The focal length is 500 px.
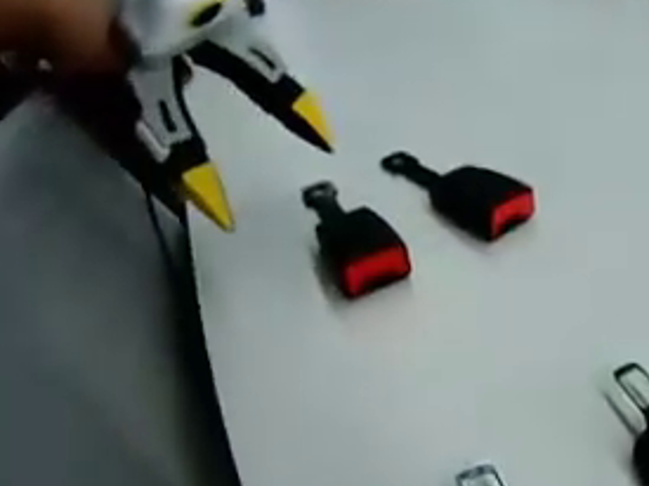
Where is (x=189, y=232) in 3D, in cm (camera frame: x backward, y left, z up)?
(-44.9, 12.4, 1.4)

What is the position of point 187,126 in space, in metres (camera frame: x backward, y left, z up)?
(-0.329, 0.096, 0.082)

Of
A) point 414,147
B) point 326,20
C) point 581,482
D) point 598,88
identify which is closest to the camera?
point 581,482

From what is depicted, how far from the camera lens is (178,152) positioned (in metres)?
0.326

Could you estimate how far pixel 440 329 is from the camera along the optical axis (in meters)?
0.296

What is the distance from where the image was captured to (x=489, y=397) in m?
0.250

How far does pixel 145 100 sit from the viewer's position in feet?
1.039

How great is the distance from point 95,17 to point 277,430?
0.304m

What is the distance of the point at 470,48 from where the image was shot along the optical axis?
28.33 inches

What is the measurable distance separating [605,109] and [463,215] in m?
0.291

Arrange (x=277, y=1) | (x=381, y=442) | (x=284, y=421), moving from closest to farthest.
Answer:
(x=381, y=442)
(x=284, y=421)
(x=277, y=1)

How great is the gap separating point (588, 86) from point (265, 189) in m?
0.420

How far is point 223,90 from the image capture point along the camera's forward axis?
29.96 inches

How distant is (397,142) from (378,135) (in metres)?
0.030

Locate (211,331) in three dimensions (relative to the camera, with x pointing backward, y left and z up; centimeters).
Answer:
(-34.1, 8.1, -5.8)

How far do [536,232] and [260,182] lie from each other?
26.5 cm

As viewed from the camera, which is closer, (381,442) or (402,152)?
(381,442)

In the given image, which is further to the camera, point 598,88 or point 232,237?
point 598,88

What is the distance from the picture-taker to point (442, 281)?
328 millimetres

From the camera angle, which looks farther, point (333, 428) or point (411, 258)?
point (411, 258)

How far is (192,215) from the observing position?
18.49 inches

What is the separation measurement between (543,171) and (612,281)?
0.488 ft

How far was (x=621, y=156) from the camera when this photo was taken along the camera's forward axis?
415 mm
